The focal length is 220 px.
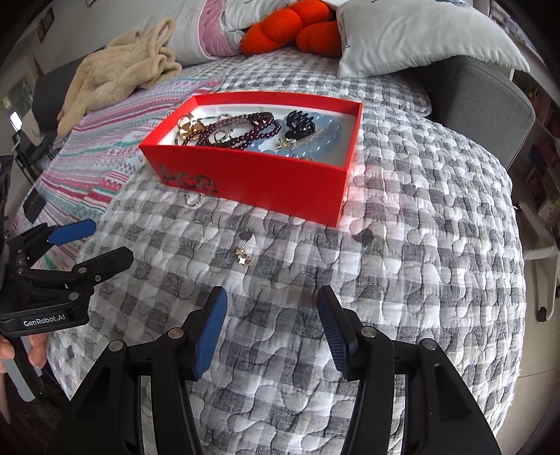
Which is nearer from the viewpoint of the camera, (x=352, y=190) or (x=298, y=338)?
(x=298, y=338)

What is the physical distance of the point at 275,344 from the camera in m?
0.119

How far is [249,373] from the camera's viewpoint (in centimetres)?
11.0

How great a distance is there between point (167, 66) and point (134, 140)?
1.529 ft

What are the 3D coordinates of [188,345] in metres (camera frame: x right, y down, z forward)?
(-0.033, 0.042, 0.071)

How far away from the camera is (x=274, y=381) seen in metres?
0.106

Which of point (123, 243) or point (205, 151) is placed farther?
point (123, 243)

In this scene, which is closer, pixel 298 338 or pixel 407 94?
pixel 298 338

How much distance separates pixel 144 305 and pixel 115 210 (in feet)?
0.442

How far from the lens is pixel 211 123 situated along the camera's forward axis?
19.2 cm

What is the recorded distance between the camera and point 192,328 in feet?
0.260

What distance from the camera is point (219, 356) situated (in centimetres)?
11.7

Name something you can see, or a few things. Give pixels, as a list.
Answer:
- beige fleece (116, 73)
- grey armrest (482, 98)
- orange cushion (294, 31)
- white pillow (420, 35)

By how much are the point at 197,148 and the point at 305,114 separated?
0.084 meters

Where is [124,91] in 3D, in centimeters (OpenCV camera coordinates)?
(-55.4, -53.9, 51.5)

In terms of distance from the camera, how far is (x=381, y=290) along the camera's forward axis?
12.6cm

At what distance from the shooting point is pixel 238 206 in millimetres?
177

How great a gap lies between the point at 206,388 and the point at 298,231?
126mm
